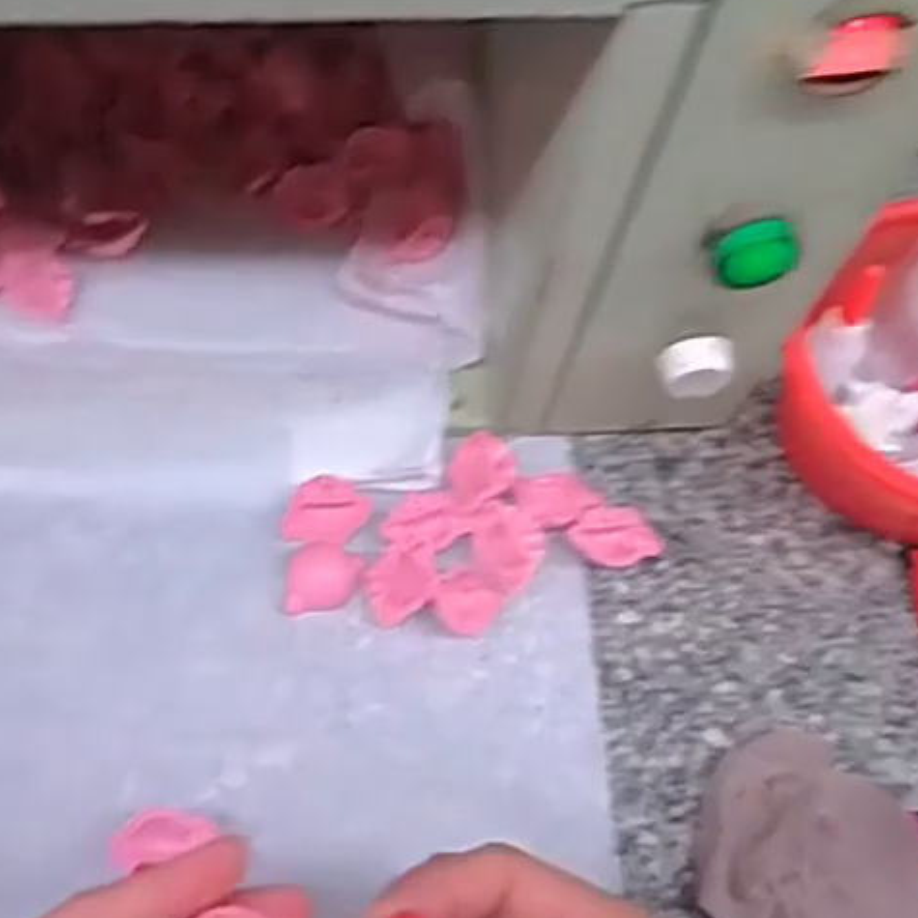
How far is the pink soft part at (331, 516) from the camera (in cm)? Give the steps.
Edges: (283, 514), (371, 514)
True span: about 3.6 cm
Apparent span = 371 - 283 = 88 px
Focal length: about 1110 px
Distance from the camera = focal length * true span / apparent span = 1110 * 3.6 / 88 = 45.4 cm
